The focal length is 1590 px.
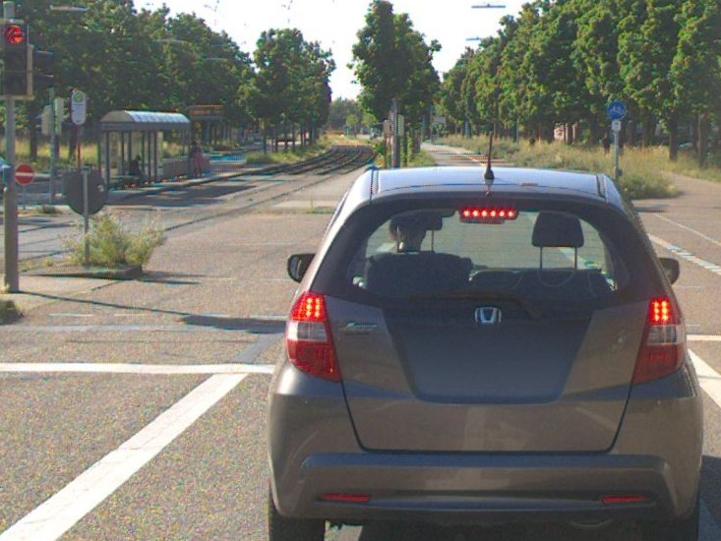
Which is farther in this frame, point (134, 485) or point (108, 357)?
point (108, 357)

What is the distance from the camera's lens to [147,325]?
15803 mm

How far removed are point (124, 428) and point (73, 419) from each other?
1.74 ft

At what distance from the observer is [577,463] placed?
567 cm

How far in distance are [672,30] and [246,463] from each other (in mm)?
67667

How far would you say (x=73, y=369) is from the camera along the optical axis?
40.6 ft

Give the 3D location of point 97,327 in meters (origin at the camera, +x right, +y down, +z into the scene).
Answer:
(-2.50, 0.51, 15.67)

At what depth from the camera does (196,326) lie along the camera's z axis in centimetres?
1562

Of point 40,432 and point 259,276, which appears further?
point 259,276

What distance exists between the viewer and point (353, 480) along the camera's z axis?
5771 mm

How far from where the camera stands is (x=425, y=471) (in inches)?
224

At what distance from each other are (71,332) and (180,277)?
22.9ft

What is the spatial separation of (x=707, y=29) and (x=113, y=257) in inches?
1782

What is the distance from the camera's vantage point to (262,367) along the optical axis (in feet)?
40.8

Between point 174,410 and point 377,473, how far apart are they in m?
4.63

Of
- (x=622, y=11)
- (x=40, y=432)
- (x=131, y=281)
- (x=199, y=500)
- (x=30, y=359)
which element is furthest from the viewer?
(x=622, y=11)

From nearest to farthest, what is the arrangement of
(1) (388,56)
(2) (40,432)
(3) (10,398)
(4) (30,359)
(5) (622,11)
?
(2) (40,432) < (3) (10,398) < (4) (30,359) < (1) (388,56) < (5) (622,11)

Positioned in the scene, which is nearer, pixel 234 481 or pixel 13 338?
pixel 234 481

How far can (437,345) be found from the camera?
5815 millimetres

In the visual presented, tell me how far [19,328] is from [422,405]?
416 inches

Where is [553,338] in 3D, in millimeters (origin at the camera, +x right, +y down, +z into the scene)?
(694, 235, 5705)

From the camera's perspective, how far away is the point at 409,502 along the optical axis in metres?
5.70

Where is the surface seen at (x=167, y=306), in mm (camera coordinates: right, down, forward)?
(-2079, 364, 17726)
